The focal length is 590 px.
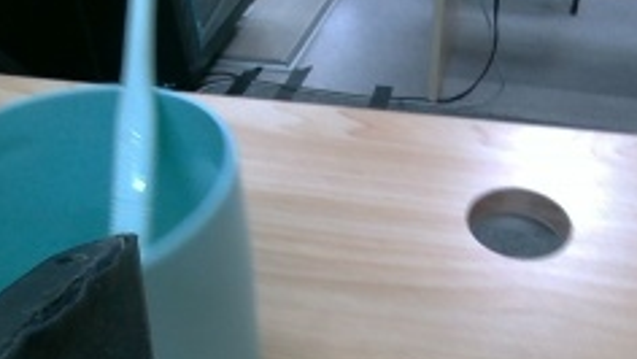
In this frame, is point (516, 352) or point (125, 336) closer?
point (125, 336)

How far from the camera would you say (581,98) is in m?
1.54

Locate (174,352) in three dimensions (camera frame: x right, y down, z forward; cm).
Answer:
(-3.7, 4.5, 15.5)

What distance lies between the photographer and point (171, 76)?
1.61 metres

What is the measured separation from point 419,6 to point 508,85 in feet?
1.86

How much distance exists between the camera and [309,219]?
28.4 cm

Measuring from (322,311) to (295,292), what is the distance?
0.02 metres

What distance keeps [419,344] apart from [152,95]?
0.431 ft

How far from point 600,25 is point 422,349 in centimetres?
195.7

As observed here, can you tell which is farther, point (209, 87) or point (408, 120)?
point (209, 87)

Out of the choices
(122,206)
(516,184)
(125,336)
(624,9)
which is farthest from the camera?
(624,9)

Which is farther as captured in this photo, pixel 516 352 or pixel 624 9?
pixel 624 9

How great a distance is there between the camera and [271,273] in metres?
0.26

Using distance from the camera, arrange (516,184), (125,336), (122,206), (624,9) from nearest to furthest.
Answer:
(125,336) < (122,206) < (516,184) < (624,9)

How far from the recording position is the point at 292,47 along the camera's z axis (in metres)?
1.85

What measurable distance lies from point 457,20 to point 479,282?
1.82m

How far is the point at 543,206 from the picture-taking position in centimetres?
28.0

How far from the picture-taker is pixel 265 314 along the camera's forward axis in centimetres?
24.2

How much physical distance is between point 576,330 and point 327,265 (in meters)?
0.11

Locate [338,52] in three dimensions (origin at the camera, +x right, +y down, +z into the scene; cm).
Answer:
(6.7, -38.1, 180.9)

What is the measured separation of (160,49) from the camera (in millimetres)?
1561

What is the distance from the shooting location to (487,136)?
32.8 centimetres

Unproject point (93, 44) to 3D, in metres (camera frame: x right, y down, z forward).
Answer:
(-0.489, -0.294, 1.379)
